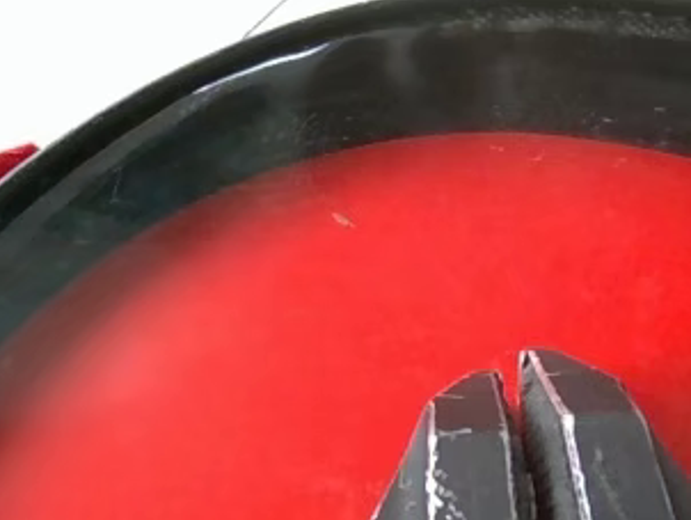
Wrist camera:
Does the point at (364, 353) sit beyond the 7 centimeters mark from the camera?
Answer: Yes.
